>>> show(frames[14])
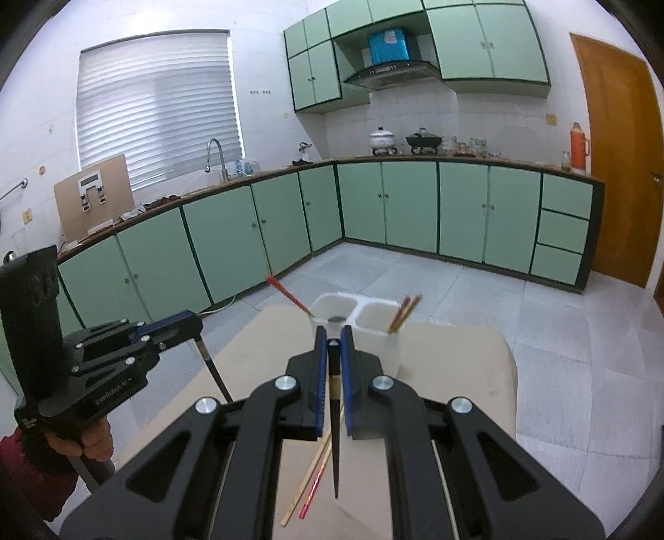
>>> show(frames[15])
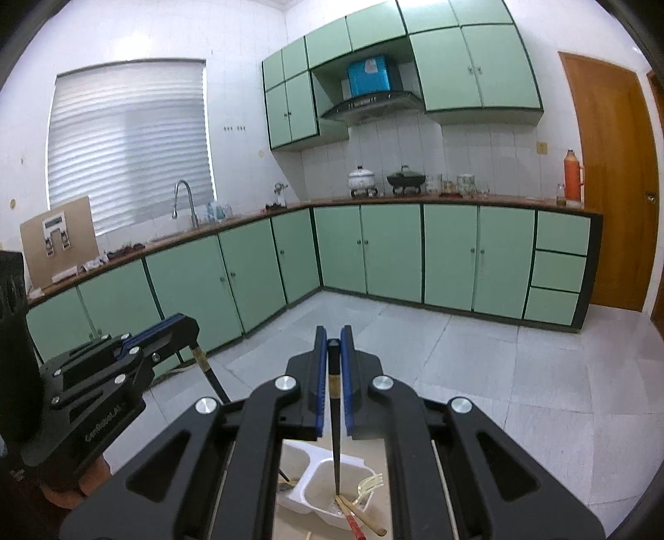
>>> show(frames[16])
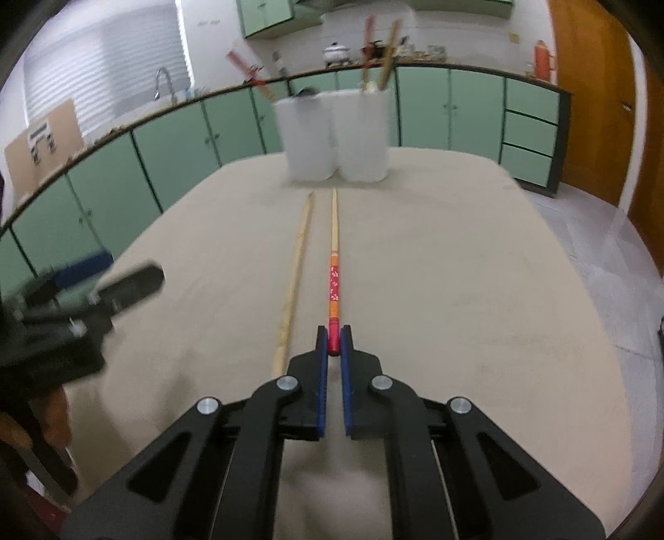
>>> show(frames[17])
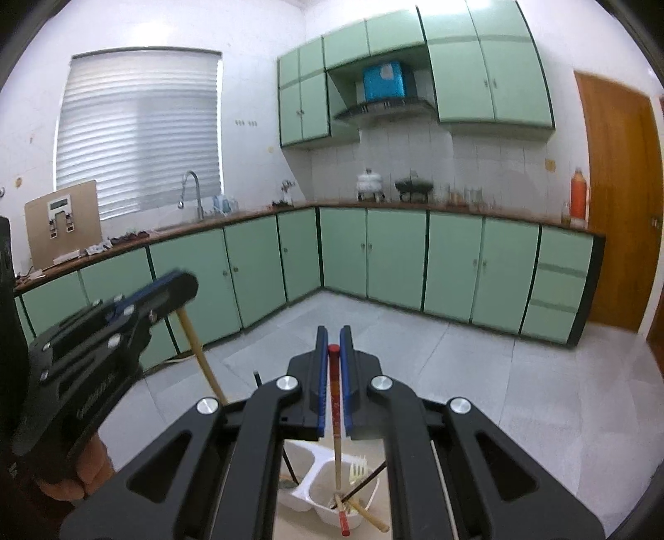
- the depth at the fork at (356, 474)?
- Around 0.23 meters.
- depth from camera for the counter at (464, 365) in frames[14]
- Around 0.39 meters.
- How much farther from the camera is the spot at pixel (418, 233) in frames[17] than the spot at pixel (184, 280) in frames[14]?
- 0.21 meters.
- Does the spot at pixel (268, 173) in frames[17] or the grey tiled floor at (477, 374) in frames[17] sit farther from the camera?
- The spot at pixel (268, 173) in frames[17].
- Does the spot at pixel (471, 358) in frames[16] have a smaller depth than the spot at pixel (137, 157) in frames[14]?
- Yes.
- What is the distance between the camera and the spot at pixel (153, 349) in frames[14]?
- Around 0.13 meters.
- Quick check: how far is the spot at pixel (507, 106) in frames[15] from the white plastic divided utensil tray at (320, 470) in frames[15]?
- Around 1.74 meters.
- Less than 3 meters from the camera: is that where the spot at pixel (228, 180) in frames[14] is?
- Yes.
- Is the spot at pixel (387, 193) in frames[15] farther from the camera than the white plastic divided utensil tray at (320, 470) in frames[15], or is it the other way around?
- The spot at pixel (387, 193) in frames[15].
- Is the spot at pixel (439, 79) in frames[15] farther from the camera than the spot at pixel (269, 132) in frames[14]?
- No.
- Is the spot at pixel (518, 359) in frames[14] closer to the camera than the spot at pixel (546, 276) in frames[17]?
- Yes.
